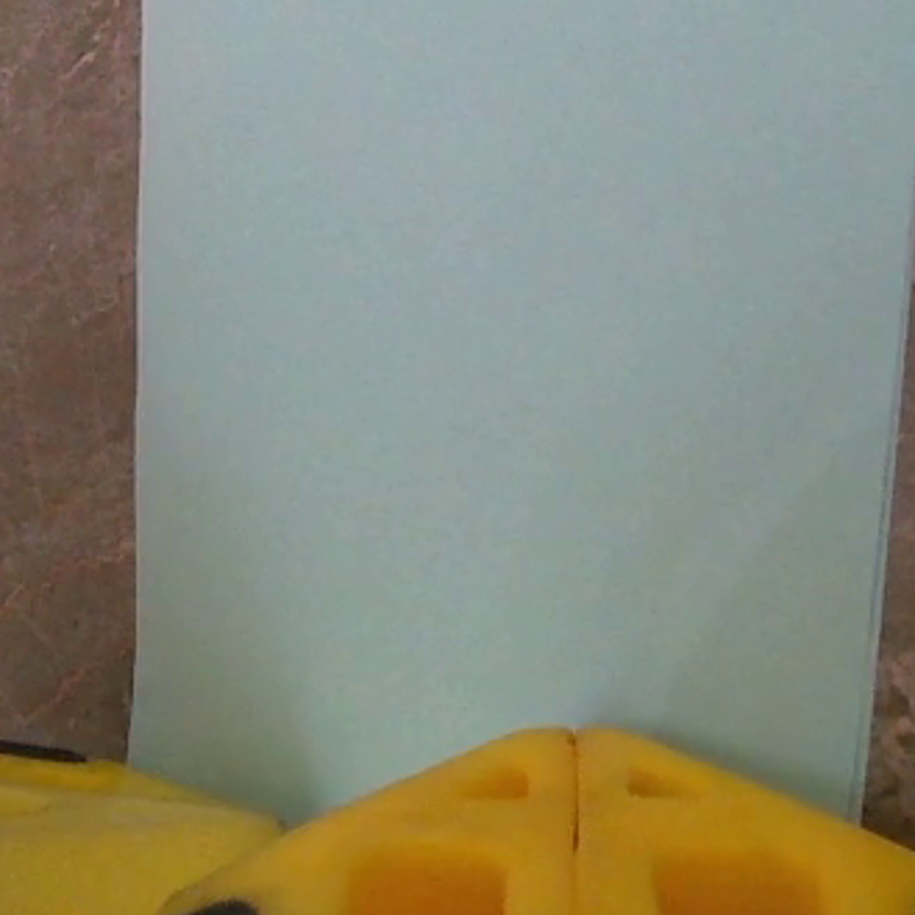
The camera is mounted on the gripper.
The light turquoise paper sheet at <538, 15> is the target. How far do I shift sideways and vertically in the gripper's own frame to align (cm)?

0.4 centimeters to the left, then 6.2 centimeters up.

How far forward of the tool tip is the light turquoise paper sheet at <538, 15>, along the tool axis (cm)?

1.2 centimeters.

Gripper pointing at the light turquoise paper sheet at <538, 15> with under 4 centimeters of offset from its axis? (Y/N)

N.

